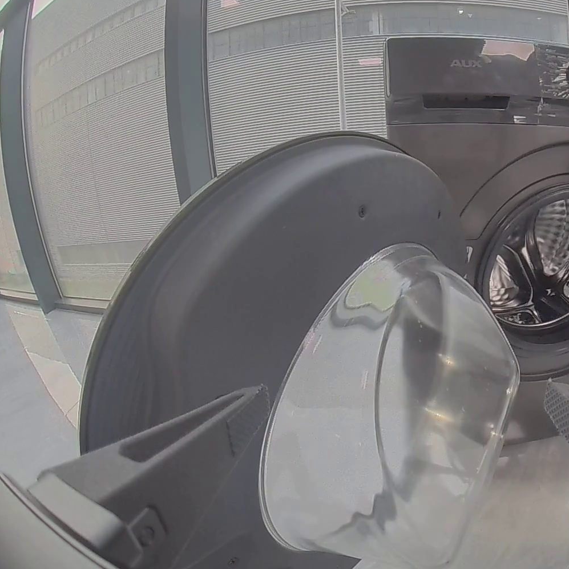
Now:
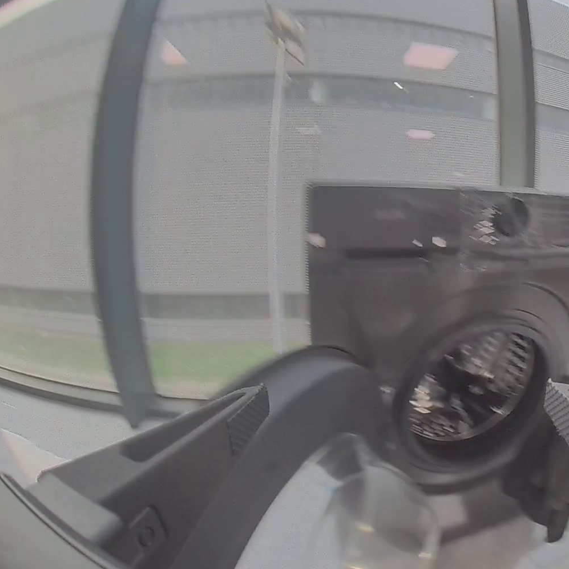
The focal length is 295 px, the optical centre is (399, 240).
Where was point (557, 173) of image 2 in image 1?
out of view
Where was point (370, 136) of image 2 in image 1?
hidden
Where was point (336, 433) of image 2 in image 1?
[422, 239]
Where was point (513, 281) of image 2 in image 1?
out of view
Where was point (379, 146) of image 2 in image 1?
hidden
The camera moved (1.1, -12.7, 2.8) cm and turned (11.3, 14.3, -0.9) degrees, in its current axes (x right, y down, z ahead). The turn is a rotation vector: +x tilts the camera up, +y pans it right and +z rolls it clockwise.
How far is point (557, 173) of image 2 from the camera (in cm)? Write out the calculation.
In image 1: out of view, so can't triangulate
Depth: about 121.7 cm
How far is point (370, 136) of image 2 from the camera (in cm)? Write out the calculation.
In image 1: hidden, so can't triangulate
Depth: about 102.5 cm
